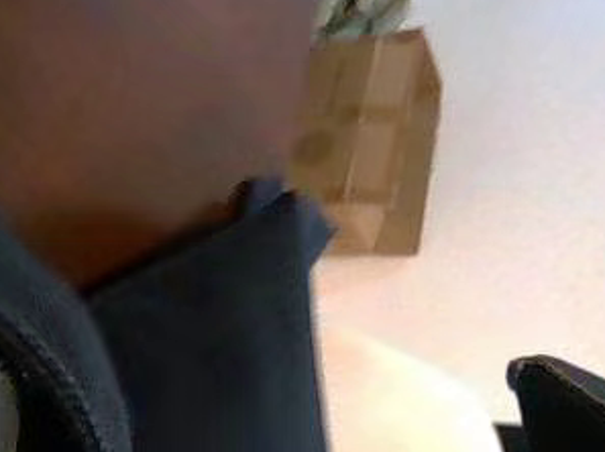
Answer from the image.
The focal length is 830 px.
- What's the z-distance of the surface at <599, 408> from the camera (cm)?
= 9.3
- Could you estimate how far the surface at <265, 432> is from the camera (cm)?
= 20.2
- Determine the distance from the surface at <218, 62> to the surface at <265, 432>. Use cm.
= 20.2
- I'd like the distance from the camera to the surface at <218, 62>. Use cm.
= 36.1
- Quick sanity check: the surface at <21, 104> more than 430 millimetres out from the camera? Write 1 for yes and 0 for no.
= 0
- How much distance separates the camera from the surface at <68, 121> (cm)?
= 26.5
